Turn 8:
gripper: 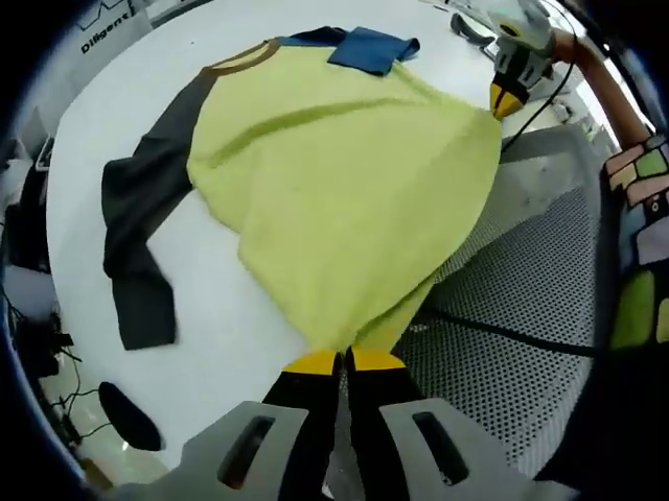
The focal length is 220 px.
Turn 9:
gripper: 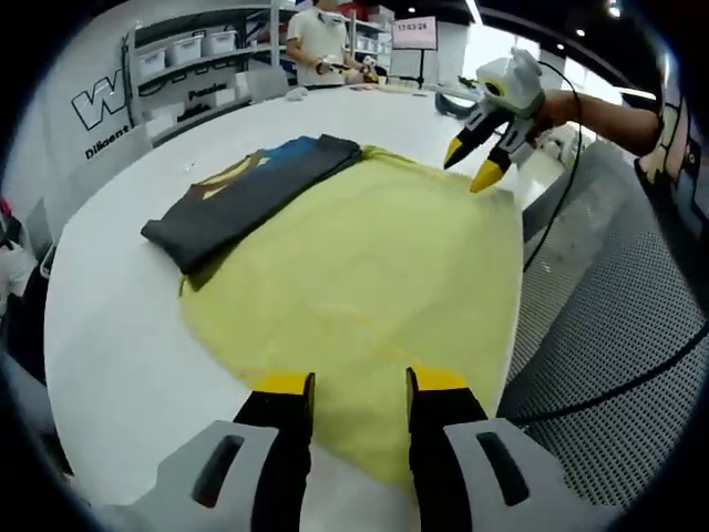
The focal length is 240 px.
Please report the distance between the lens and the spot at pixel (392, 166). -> 324 mm.
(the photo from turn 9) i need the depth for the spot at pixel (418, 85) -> 1688 mm.
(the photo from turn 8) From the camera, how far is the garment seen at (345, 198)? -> 176 mm.
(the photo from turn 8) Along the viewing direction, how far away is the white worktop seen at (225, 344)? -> 153 mm.
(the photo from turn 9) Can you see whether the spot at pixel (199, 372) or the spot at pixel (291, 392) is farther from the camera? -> The spot at pixel (199, 372).
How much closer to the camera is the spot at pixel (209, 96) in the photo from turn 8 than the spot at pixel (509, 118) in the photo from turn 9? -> 30 mm.
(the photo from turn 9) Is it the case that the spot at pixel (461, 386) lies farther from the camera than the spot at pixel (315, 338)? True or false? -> False.
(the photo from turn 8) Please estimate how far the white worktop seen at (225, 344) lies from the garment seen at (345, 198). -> 156 mm.
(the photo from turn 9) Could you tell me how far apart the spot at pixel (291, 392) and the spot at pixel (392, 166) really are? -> 321 mm.
